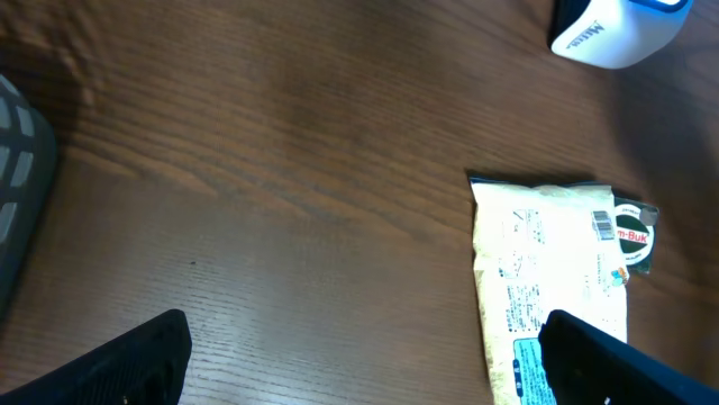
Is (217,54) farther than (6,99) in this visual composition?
Yes

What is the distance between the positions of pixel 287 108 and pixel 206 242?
12.3cm

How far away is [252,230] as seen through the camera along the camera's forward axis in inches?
11.34

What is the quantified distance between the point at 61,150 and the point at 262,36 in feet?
0.557

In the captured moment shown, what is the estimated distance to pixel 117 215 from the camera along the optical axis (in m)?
0.268

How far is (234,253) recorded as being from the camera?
285 mm

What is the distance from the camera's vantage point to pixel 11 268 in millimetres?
240

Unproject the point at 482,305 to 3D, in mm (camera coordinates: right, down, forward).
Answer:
(103, 88, 314)

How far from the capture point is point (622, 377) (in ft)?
0.214

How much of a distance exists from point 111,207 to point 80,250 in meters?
0.037

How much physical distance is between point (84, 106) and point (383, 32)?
23.8 cm

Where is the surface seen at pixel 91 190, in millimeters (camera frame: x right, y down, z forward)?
(-199, -9, 265)

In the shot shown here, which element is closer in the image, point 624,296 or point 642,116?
point 624,296

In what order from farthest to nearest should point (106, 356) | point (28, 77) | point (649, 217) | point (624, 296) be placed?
point (649, 217)
point (624, 296)
point (28, 77)
point (106, 356)

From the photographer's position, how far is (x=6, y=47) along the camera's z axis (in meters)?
0.254

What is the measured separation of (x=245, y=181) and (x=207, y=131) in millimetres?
48

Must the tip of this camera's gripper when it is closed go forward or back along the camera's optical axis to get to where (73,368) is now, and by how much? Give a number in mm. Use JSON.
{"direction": "back", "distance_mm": 31}

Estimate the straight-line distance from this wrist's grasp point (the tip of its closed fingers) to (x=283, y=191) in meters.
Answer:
0.212

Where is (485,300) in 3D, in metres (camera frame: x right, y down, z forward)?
(0.105, 0.083, 0.311)

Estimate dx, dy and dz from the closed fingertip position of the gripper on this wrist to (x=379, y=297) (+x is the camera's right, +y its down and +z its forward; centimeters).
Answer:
(1.5, 4.6, 21.3)

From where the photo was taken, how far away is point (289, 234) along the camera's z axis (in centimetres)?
29.4

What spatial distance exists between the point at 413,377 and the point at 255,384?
0.434 feet

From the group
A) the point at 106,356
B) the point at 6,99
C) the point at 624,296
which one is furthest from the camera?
the point at 624,296

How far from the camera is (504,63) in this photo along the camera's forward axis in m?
0.334

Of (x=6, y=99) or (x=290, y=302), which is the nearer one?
(x=6, y=99)

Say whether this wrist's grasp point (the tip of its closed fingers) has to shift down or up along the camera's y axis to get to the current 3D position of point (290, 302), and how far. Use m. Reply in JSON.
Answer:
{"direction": "down", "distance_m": 0.046}

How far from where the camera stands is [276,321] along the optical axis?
291 mm
